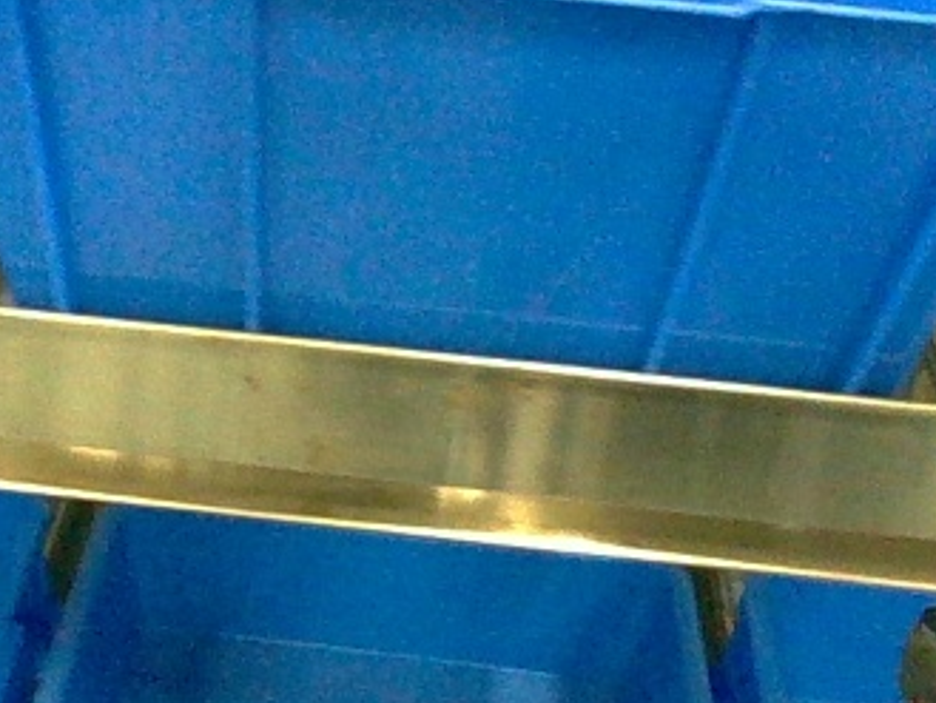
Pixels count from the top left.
How do I reposition the tool tip sideways and up or down so it's aimed at the blue box at (482, 7)? Reply in plain English. Answer: I'd say 3.1 cm to the right and 0.1 cm up.
What's the z-distance of the blue box at (482, 7) from the camera? Reply in plain English. Answer: Somewhere near 29.9 cm.
